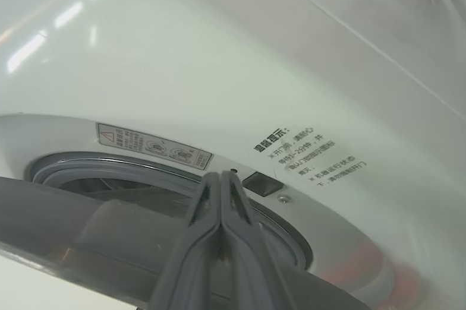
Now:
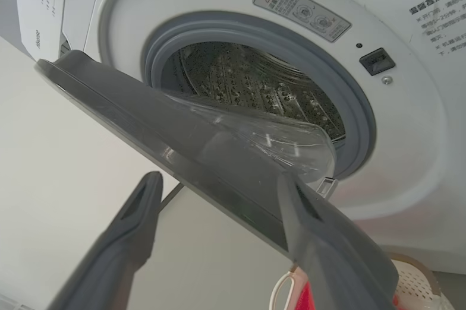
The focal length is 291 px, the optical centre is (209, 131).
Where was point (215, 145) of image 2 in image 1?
moved
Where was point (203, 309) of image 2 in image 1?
out of view
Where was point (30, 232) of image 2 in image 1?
out of view
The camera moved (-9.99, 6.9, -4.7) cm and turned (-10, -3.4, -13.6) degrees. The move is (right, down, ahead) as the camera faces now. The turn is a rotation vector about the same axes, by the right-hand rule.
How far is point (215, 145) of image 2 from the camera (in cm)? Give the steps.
In image 1: it moved, so can't triangulate
Depth by eye ≈ 16.2 cm
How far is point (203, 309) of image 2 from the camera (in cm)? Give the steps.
In image 1: out of view, so can't triangulate
Depth by eye ≈ 92.8 cm
